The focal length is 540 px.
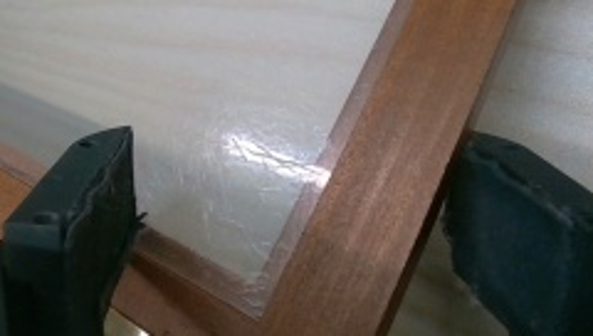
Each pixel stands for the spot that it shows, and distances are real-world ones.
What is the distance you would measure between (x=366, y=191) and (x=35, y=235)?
2.08 inches

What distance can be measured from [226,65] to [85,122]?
0.056m

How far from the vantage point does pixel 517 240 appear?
0.076 metres

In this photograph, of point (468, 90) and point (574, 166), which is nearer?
point (468, 90)

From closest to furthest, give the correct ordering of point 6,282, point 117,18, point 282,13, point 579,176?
point 6,282, point 579,176, point 282,13, point 117,18

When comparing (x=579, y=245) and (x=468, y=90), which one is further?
(x=468, y=90)

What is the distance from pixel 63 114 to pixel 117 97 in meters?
0.024

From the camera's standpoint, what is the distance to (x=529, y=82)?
129mm

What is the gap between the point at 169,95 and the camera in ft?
0.548

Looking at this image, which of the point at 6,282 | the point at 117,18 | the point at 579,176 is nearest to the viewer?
the point at 6,282

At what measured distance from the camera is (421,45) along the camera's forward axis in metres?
0.101

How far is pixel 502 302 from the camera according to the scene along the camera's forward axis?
0.265ft

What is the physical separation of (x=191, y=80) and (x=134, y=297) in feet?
0.306

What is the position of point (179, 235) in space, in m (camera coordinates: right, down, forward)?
(-0.034, 0.019, 0.154)

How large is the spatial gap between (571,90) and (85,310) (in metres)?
0.111

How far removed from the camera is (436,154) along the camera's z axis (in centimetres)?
8.8

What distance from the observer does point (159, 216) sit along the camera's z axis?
158 mm

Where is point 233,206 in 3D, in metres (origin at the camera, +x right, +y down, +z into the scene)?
(-0.018, 0.010, 0.150)

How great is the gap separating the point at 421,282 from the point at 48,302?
0.284ft

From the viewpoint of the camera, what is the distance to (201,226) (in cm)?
15.2

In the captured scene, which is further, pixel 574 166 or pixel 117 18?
pixel 117 18

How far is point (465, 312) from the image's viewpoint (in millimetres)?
124

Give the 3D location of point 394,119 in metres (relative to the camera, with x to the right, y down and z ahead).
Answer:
(0.017, -0.009, 0.097)
